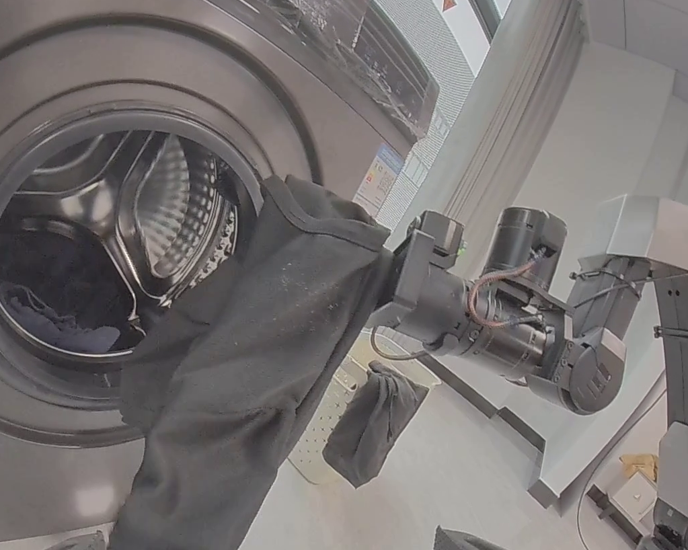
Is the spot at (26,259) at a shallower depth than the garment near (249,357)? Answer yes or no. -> no
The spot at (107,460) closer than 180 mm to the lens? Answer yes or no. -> no
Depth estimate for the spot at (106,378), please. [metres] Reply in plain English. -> Along the camera's viewing axis, the spot at (106,378) is 0.339 m out.
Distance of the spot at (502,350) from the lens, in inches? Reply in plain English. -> The camera is separated from the spot at (502,350) by 10.2 in.
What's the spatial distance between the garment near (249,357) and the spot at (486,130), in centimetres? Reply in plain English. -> The 3D distance between the garment near (249,357) and the spot at (486,130) comes to 186.0 cm.
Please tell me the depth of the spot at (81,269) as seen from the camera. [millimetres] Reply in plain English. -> The camera sees the spot at (81,269) at a depth of 494 mm.
